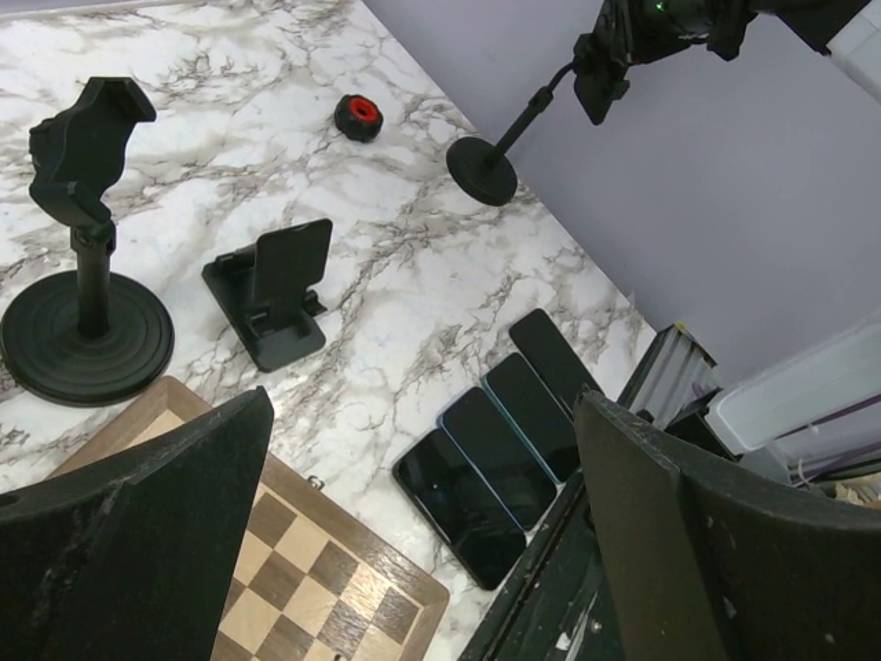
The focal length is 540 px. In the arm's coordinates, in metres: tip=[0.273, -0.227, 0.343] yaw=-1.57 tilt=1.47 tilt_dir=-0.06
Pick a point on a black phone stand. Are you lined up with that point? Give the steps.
Black phone stand: pixel (262, 281)
Where the gripper would land, going straight down: (219, 578)
Error right in the picture ≈ -0.025 m (as if seen from straight overhead; perspective puts the point's pixel right of the landing spot)
Error up in the picture ≈ 0.201 m
Picture right, in the arm's axes = (cos(yaw), sin(yaw)) = (cos(-1.57), sin(-1.57)) = (0.001, -1.000)
Picture up, in the arm's axes = (-sin(yaw), cos(yaw)) = (1.000, 0.001)
Move = error right · picture right + error up · picture up = -0.025 · (0.001, -1.000) + 0.201 · (1.000, 0.001) = (0.201, 0.025) m
Target = tip + move = (0.273, -0.227) + (0.201, 0.025) = (0.474, -0.202) m
Length of the move = √(0.201² + 0.025²) = 0.203 m
Lined up (within 0.02 m)? 0.203 ≥ 0.02, so no
